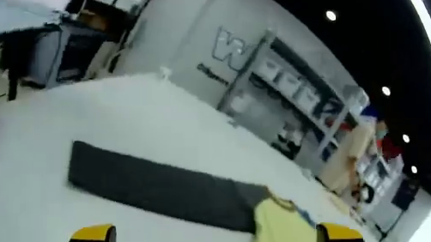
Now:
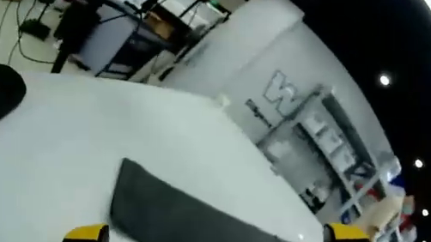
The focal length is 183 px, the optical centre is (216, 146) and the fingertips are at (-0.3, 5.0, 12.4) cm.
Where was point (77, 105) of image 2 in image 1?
[36, 118]
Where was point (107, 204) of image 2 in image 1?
[67, 174]
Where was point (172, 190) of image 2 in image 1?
[117, 155]
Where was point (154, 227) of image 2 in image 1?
[106, 184]
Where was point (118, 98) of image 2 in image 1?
[68, 100]
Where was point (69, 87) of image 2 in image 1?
[28, 108]
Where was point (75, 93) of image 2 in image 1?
[33, 110]
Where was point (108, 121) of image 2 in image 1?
[60, 120]
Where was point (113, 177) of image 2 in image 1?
[68, 155]
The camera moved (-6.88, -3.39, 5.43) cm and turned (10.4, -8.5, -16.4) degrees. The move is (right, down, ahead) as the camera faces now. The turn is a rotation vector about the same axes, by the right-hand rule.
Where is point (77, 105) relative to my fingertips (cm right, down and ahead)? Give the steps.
Match in image 1: (36, 118)
Lens distortion: too large to triangulate
Depth: about 17.4 cm
Right of the camera: about -17.1 cm
Down from the camera: about -5.0 cm
Offset = (right, down, depth) - fingertips = (-17.1, -5.0, 17.4) - (-0.3, 5.0, 12.4) = (-16.8, -10.0, 5.0) cm
Between the fingers? no
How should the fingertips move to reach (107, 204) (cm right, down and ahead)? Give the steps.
Match in image 1: (67, 174)
Lens distortion: too large to triangulate
Depth: about 13.2 cm
Right of the camera: about -9.3 cm
Down from the camera: about 5.0 cm
Offset = (right, down, depth) - fingertips = (-9.3, 5.0, 13.2) - (-0.3, 5.0, 12.4) = (-9.0, 0.0, 0.8) cm
Between the fingers? no
